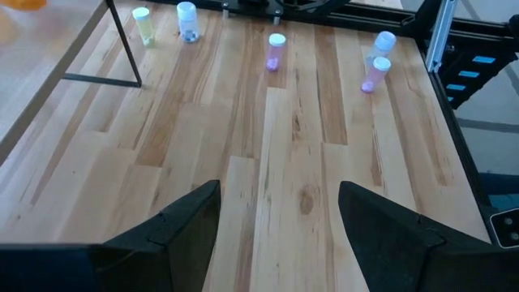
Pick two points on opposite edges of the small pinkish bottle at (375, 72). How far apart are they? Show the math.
Physical size ~ 6.3 cm
Edge pixels: (364, 91), (385, 57)
Size in pixels = sqrt((385 - 364)**2 + (91 - 57)**2) = 40 px
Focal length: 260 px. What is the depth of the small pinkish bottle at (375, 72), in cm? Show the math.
Depth = focal length * physical size / size in pixels = 260 * 6.3 / 40 = 41.0 cm
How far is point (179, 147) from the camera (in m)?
0.374
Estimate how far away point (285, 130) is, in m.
0.406
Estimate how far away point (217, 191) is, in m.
0.099
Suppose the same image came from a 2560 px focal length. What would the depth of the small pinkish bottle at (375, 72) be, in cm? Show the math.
Depth = focal length * physical size / size in pixels = 2560 * 6.3 / 40 = 403.2 cm
